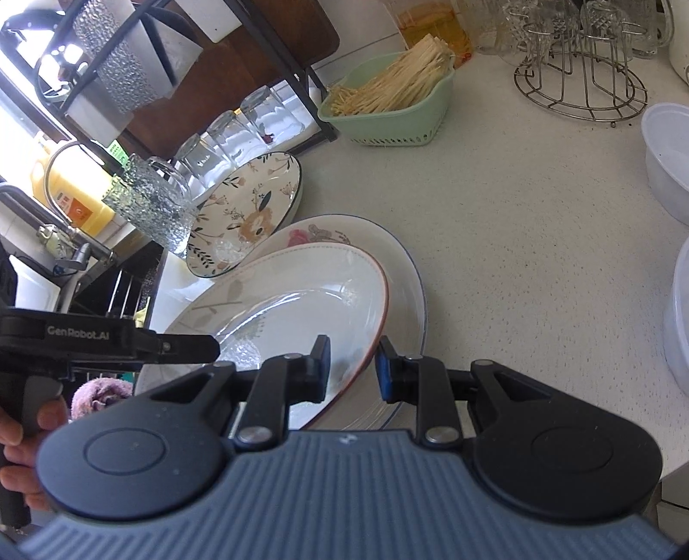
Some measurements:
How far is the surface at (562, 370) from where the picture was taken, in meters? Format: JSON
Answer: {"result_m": 0.16}
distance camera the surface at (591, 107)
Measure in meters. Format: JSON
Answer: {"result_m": 0.22}
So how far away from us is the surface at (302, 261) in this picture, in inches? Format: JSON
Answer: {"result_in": 8}
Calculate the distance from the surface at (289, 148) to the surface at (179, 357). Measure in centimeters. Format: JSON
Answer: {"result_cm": 32}
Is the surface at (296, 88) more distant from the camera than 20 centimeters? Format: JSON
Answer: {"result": true}
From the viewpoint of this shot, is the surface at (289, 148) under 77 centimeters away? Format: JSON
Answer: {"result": true}
